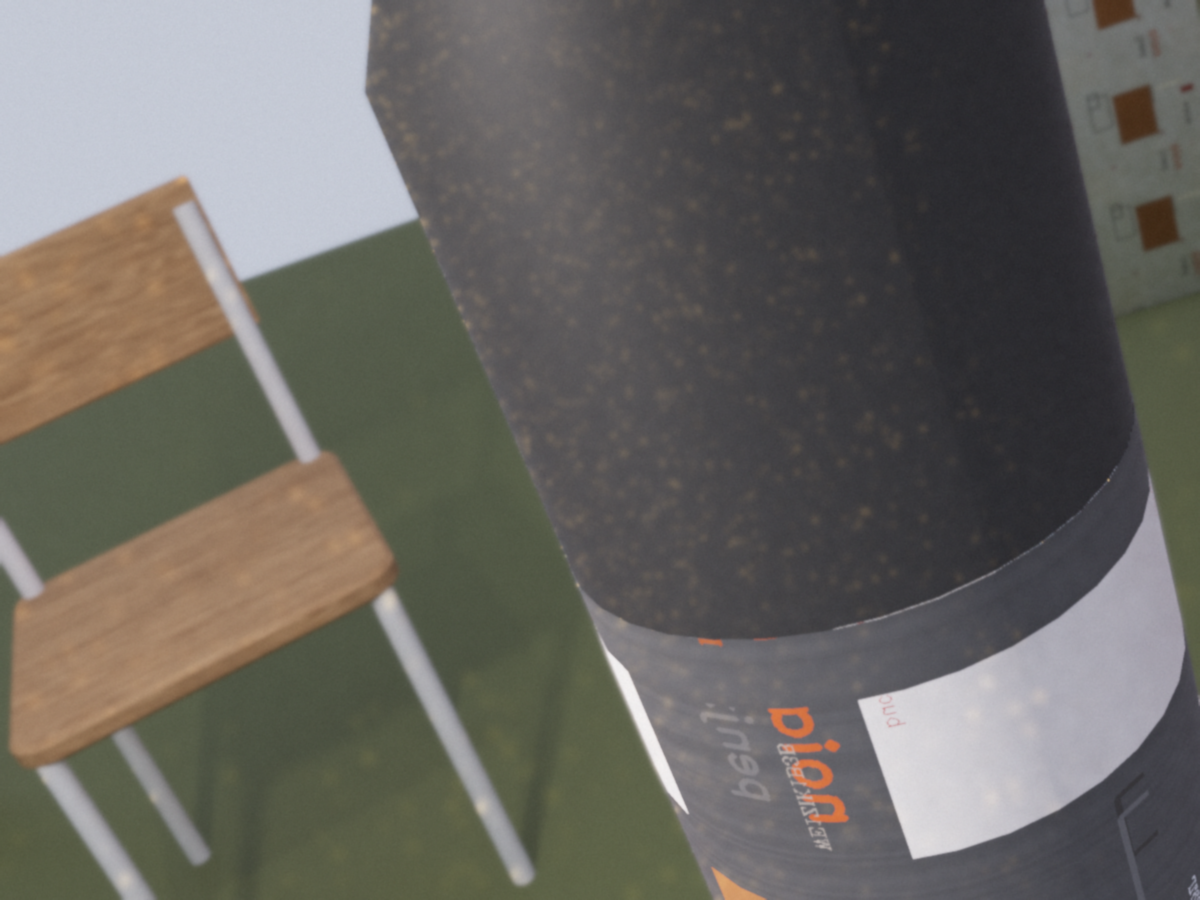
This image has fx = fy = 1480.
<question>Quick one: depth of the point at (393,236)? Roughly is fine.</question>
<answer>The camera is 452 cm from the point at (393,236).</answer>
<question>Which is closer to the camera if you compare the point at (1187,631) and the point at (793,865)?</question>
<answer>The point at (793,865) sits closer.</answer>
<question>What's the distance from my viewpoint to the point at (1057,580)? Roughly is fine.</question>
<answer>About 19 cm.</answer>
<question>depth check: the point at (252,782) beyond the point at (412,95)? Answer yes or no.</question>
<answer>Yes.</answer>
